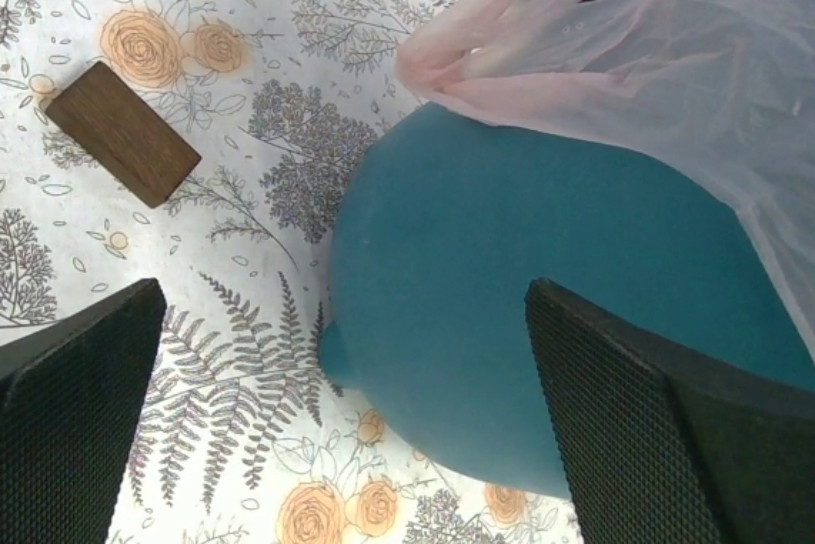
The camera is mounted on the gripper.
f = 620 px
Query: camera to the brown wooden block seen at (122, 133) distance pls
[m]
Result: About 0.26 m from the camera.
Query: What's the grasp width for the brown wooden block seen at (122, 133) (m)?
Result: I'd estimate 0.03 m.
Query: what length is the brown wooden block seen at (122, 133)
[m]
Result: About 0.06 m.
